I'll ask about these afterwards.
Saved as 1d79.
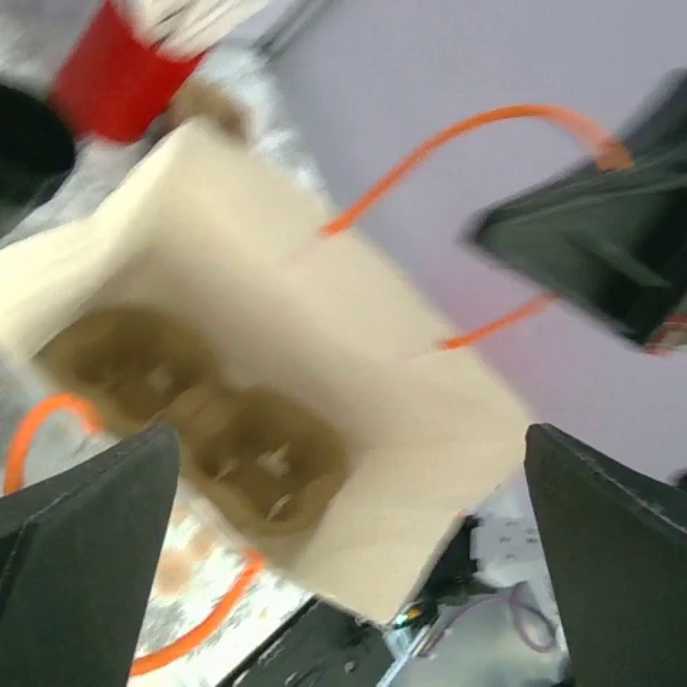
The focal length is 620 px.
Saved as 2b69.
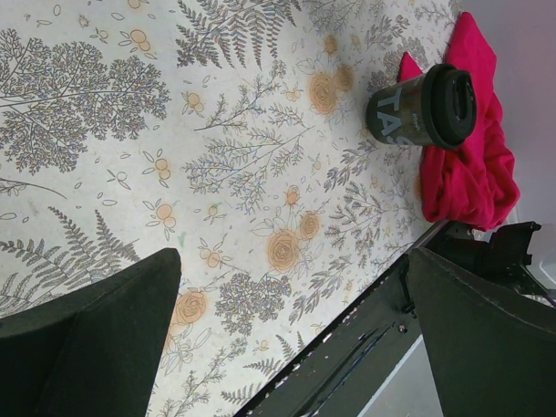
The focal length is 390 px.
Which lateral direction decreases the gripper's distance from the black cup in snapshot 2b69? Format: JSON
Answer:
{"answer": "right"}
